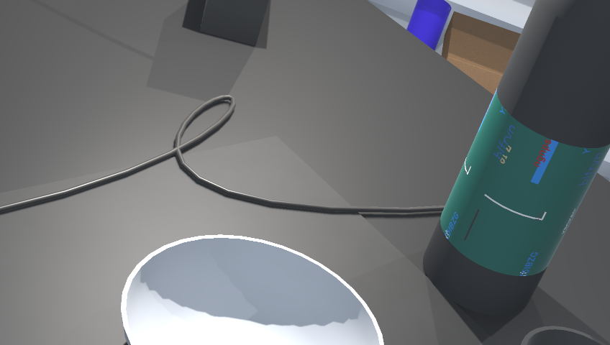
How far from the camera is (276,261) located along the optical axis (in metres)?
0.742

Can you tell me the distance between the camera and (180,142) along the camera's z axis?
880mm

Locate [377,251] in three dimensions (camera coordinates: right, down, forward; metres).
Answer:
(0.055, 0.061, 0.841)

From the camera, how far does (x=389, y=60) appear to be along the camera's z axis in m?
1.121

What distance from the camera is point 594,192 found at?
1016 mm

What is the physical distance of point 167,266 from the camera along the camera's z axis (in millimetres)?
709

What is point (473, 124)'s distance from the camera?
1058 mm

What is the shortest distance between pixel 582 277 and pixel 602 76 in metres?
0.245

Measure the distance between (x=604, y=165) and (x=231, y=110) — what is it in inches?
62.40

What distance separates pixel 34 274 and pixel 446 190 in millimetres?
380

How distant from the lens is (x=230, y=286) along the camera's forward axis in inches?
28.94

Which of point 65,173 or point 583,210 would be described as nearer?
point 65,173

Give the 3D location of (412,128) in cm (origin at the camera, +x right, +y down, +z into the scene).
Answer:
(10.0, -4.1, 101.8)

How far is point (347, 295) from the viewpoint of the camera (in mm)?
724

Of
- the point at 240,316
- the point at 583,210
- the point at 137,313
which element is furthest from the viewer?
the point at 583,210

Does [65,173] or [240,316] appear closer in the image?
[240,316]

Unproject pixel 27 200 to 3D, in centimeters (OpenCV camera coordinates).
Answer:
(-19.4, 1.9, 76.7)

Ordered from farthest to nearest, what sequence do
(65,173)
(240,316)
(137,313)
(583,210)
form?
(583,210) > (65,173) > (240,316) > (137,313)

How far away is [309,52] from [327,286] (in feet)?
1.317

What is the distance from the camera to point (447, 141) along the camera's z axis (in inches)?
40.04

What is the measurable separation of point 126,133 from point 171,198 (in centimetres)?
8.8

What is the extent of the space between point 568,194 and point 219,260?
244 millimetres
